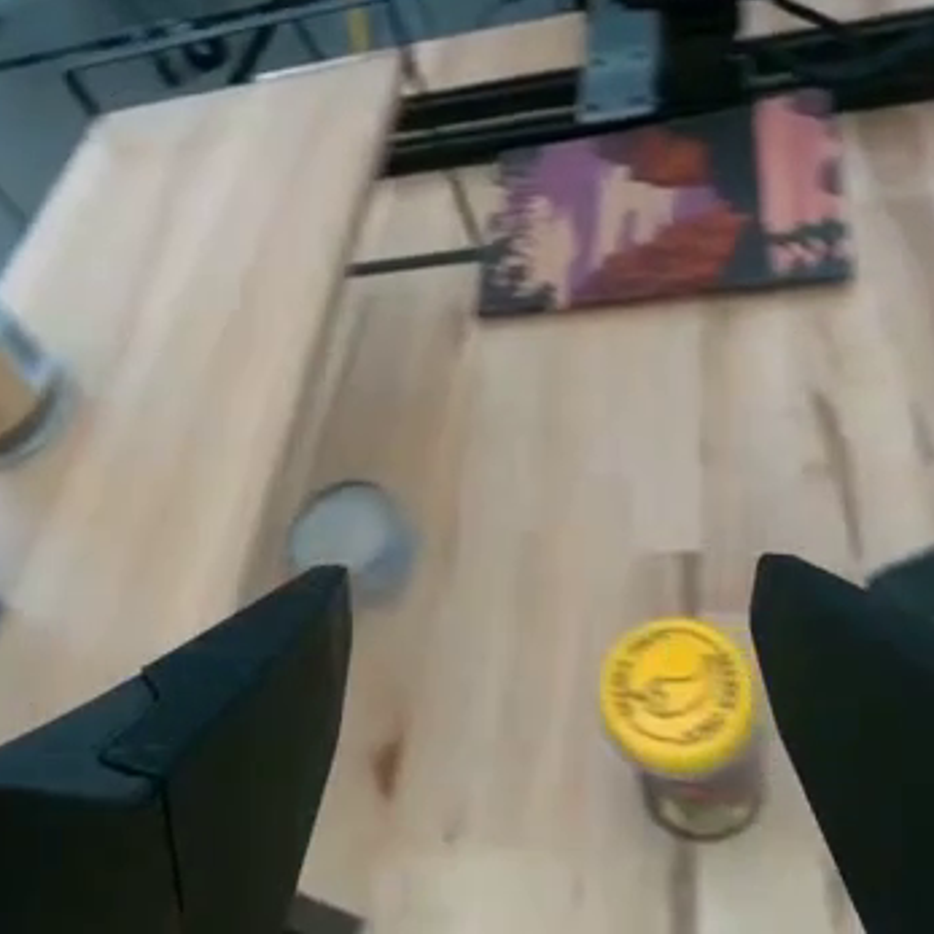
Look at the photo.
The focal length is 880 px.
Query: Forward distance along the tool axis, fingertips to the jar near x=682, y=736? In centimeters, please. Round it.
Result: The jar near x=682, y=736 lies ahead of the gripper tips, along the gripper axis, by 12cm.
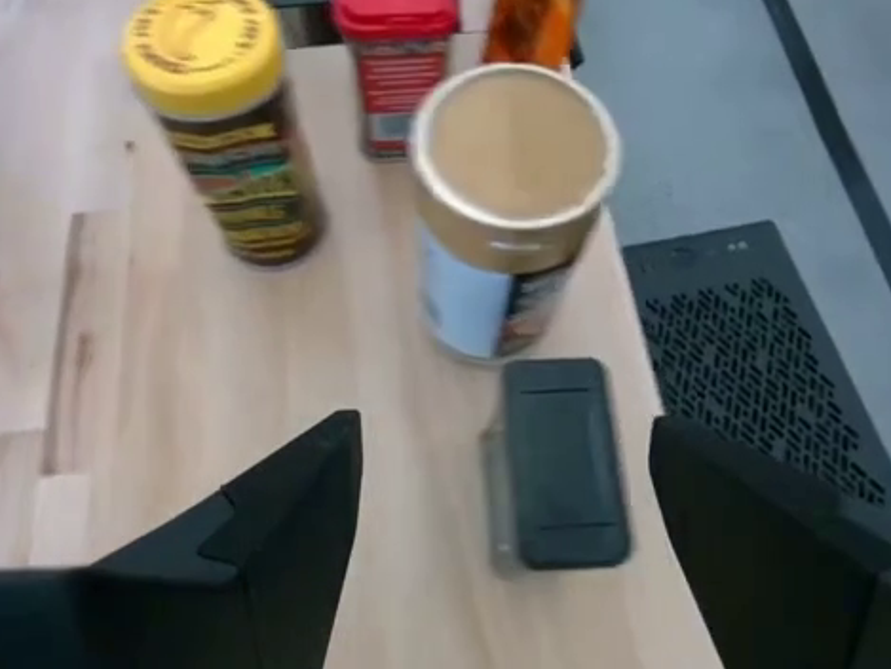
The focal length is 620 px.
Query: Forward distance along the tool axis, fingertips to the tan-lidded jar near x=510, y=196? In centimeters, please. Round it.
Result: The tan-lidded jar near x=510, y=196 lies ahead of the gripper tips, along the gripper axis, by 7cm.
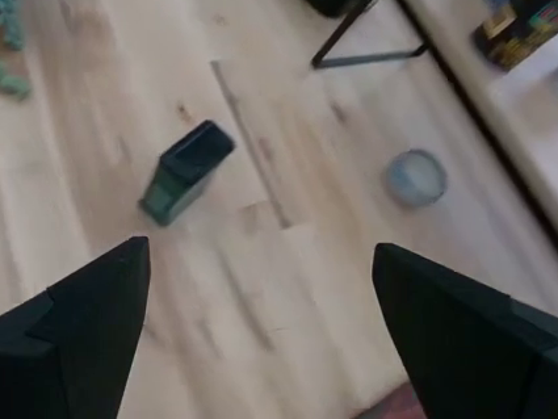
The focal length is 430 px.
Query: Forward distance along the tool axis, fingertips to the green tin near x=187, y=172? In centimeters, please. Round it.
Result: The green tin near x=187, y=172 lies ahead of the gripper tips, along the gripper axis, by 18cm.
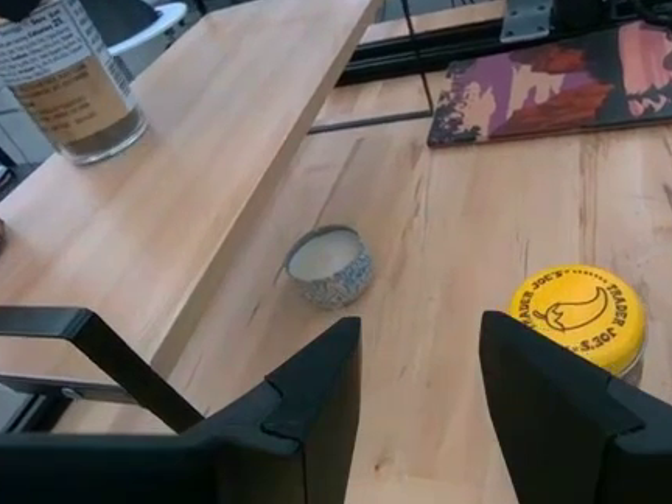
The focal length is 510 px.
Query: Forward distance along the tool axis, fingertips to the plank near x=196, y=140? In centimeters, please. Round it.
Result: The plank near x=196, y=140 lies ahead of the gripper tips, along the gripper axis, by 20cm.
